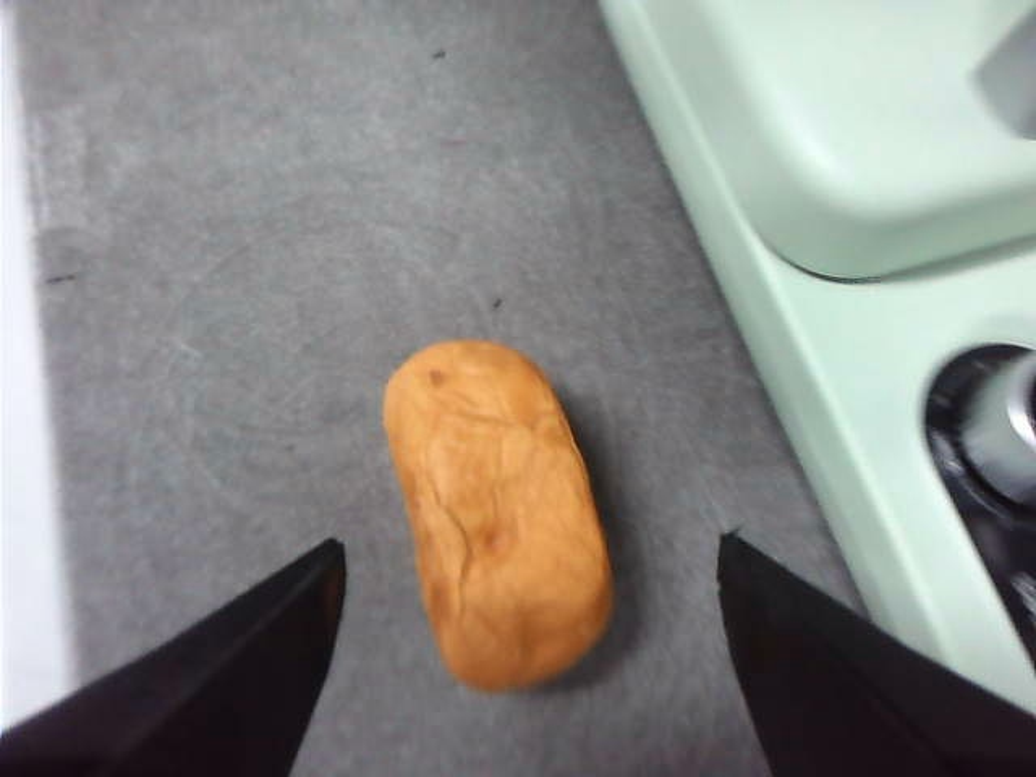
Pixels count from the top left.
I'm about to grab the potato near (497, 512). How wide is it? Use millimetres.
45 mm

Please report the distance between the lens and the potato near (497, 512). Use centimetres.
17.5 cm

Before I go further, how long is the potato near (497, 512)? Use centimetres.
8.9 cm

